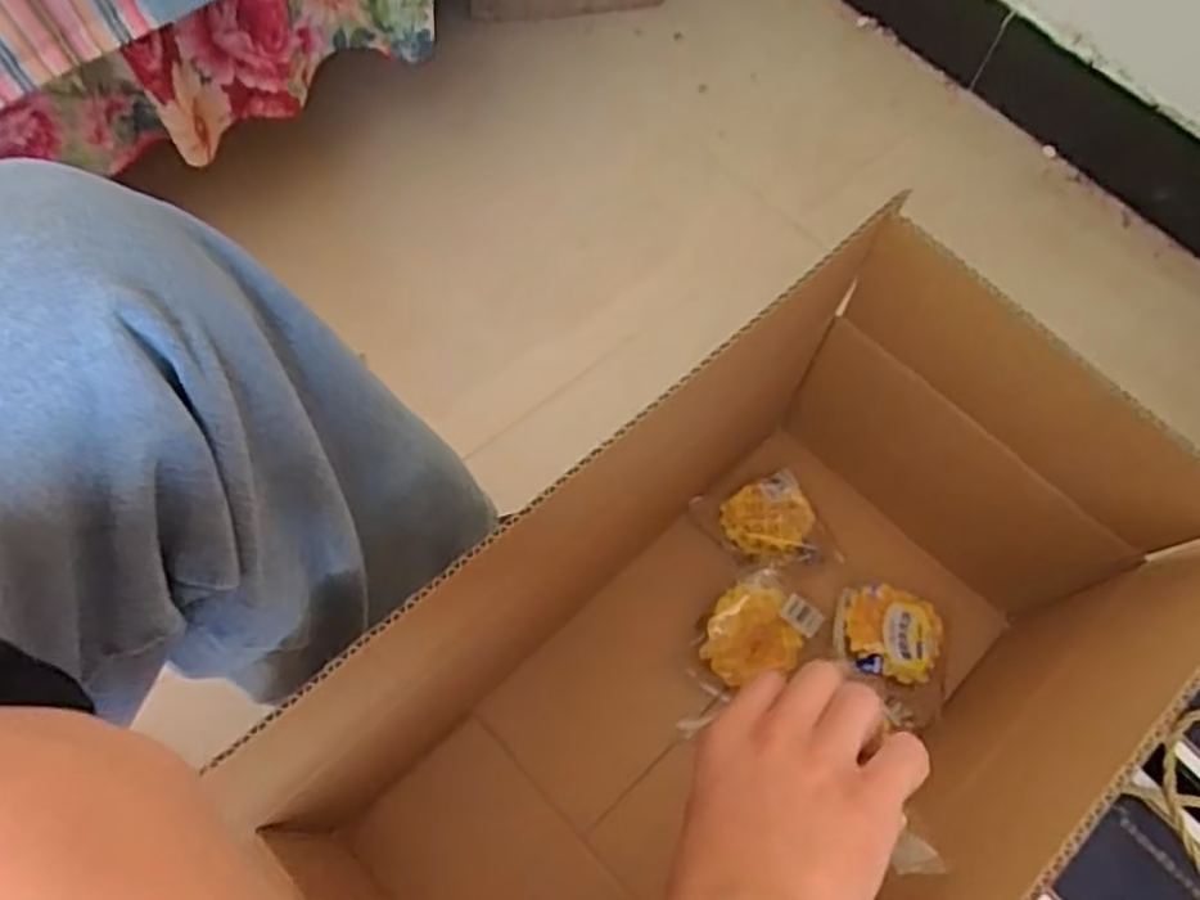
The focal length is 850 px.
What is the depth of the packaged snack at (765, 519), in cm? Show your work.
Opposite edges: (690, 504), (843, 561)
True size: about 13.6 cm
Size in pixels = sqrt((843 - 690)^2 + (561 - 504)^2) = 163 px
Depth = focal length * true size / size in pixels = 850 * 13.6 / 163 = 70.9 cm
